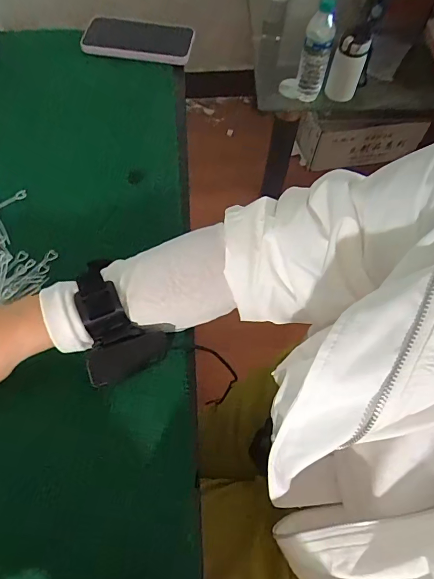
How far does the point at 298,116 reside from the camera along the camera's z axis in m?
1.037

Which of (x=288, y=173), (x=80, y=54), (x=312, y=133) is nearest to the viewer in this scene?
(x=80, y=54)

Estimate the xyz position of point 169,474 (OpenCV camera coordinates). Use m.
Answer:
(-0.040, 0.156, 0.335)

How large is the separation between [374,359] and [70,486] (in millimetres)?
262

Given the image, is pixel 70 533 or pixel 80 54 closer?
pixel 70 533

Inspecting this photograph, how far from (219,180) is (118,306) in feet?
4.115

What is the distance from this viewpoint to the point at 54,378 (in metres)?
0.349

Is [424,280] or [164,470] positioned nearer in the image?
[424,280]

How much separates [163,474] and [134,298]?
15.0 cm

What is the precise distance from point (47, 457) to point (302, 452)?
21.4cm

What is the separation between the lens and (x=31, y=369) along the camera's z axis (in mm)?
353

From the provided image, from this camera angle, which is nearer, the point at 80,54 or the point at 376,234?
the point at 376,234

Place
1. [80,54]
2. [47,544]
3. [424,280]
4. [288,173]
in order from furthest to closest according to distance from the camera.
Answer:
[288,173] > [80,54] > [47,544] > [424,280]

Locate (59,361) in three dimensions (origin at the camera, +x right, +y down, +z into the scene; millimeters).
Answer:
(-139, 64, 351)

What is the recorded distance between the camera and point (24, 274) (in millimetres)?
406

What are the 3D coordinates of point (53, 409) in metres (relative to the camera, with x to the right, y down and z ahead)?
(-0.141, 0.104, 0.343)

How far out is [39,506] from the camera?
0.319 m

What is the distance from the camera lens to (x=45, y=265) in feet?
1.363

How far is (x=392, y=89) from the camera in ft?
3.375

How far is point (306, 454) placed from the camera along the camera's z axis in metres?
0.258

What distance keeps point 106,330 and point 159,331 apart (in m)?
0.050

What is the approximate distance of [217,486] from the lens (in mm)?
507

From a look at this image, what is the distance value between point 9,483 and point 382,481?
0.293 metres
